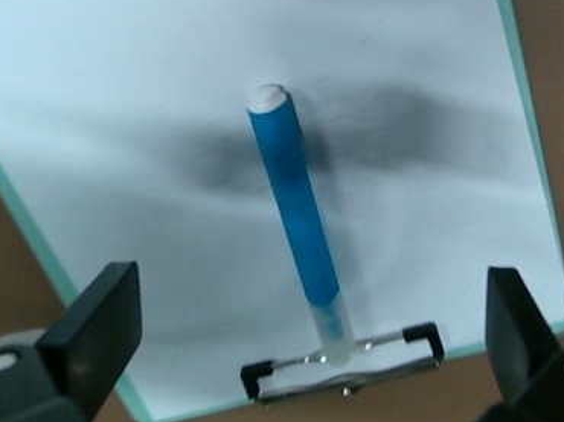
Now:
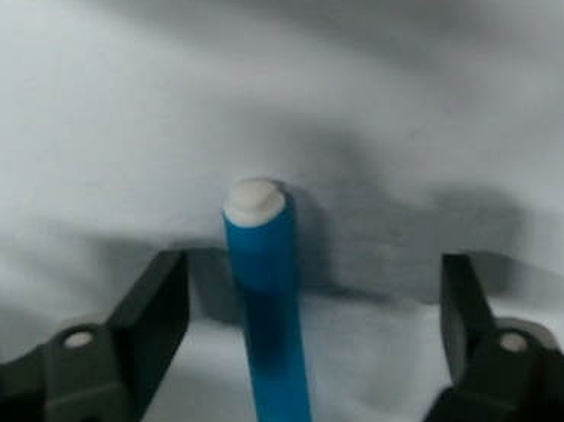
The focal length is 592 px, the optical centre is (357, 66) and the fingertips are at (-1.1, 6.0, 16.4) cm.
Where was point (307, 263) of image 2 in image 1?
[308, 139]
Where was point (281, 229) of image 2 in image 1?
[286, 115]
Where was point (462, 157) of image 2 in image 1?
[398, 55]
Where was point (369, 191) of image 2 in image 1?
[341, 84]
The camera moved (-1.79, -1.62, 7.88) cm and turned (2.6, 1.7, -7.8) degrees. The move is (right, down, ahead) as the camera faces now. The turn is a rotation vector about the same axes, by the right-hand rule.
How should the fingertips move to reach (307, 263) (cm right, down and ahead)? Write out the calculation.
Same point in image 1: (308, 139)
Lens distortion: small
Without the rotation = (308, 139) rotated by (-2.6, -1.7, 7.8) degrees = (279, 158)
Disparity in y = 158 - 263 = -105 px
Pixels from centre = 158 - 66 = 92 px
Depth = (focal length * move down - pixels from centre * move ahead) / disparity = (592 * (-1.62) - 92 * 7.88) / (-105) = (-959.04 - 724.96) / (-105) = -1684 / (-105) = 16.0 cm
Right of the camera = (x - centre x) * depth / focal length = (307 - 357) * 16.0 / 592 = -1.4 cm
Down from the camera = (y - centre y) * depth / focal length = (263 - 66) * 16.0 / 592 = 5.3 cm
From the fingertips = (right, down, depth) - fingertips = (-1.4, 5.3, 16.0) - (-1.1, 6.0, 16.4) = (-0.3, -0.7, -0.4) cm
Between the fingers? yes
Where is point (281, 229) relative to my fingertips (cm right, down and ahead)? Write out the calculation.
Same point in image 1: (286, 115)
Lens distortion: small
Without the rotation = (286, 115) rotated by (-2.6, -1.7, 7.8) degrees = (260, 131)
Disparity in y = 131 - 229 = -98 px
Pixels from centre = 131 - 66 = 65 px
Depth = (focal length * move down - pixels from centre * move ahead) / disparity = (592 * (-1.62) - 65 * 7.88) / (-98) = (-959.04 - 512.2) / (-98) = -1471.24 / (-98) = 15.0 cm
Right of the camera = (x - centre x) * depth / focal length = (281 - 357) * 15.0 / 592 = -1.9 cm
Down from the camera = (y - centre y) * depth / focal length = (229 - 66) * 15.0 / 592 = 4.1 cm
From the fingertips = (right, down, depth) - fingertips = (-1.9, 4.1, 15.0) - (-1.1, 6.0, 16.4) = (-0.8, -1.9, -1.4) cm
Between the fingers? no
